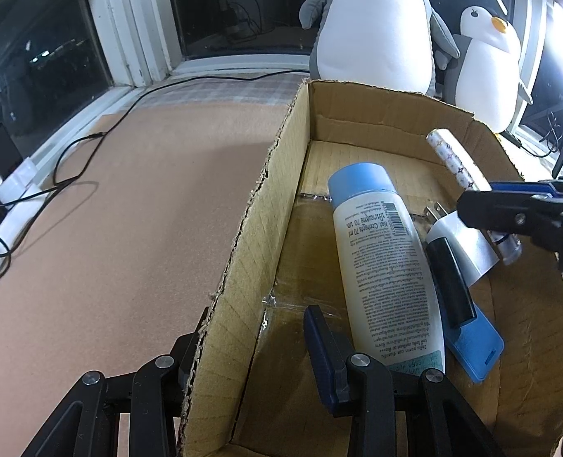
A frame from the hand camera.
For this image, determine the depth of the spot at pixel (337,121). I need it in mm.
214 mm
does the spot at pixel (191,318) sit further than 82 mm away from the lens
yes
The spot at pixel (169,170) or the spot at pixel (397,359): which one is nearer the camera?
the spot at pixel (397,359)
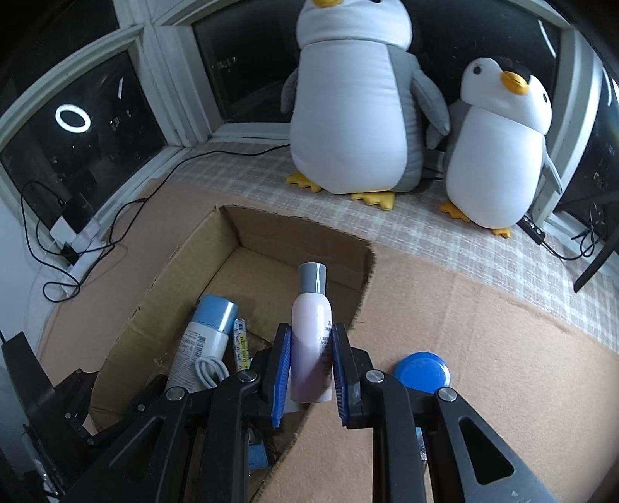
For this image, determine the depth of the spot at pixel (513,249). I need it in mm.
221 mm
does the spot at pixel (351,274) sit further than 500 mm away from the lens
no
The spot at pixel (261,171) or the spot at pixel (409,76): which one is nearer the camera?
the spot at pixel (409,76)
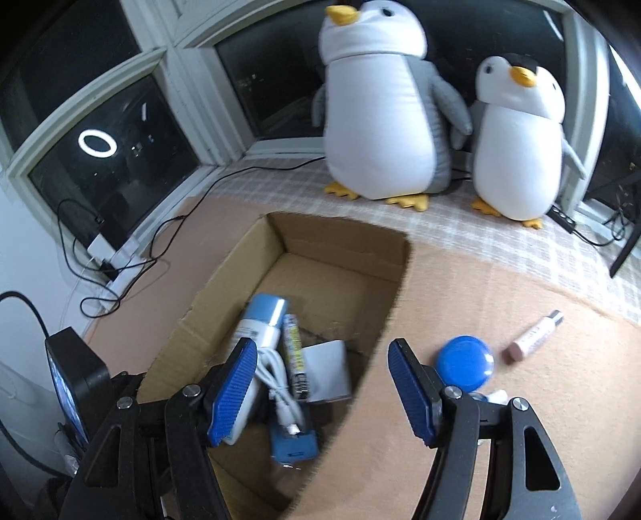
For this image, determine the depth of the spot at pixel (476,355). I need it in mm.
168 mm
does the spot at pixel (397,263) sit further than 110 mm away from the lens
yes
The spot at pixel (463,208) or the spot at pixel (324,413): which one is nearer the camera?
the spot at pixel (324,413)
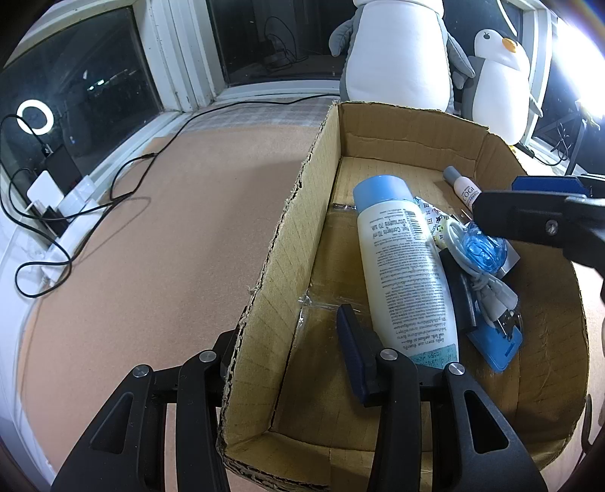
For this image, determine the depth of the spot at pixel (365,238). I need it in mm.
132 mm
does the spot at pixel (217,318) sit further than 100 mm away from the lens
yes
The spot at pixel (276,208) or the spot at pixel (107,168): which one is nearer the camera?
the spot at pixel (276,208)
